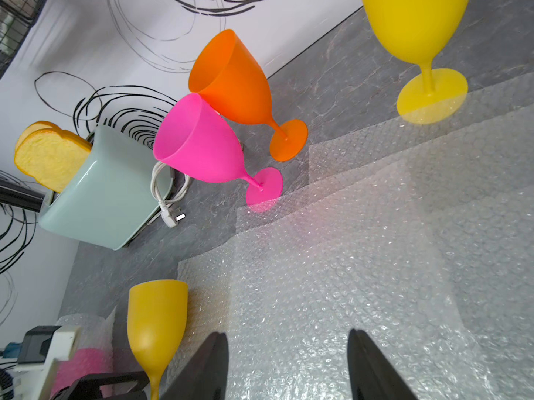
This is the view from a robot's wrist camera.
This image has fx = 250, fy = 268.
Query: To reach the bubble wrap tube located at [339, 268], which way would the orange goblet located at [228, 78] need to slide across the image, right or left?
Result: Right
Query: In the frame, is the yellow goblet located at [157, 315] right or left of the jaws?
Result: Left
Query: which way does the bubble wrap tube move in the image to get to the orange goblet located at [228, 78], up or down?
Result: Up
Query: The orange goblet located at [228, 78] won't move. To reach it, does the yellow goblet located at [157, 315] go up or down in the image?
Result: Up
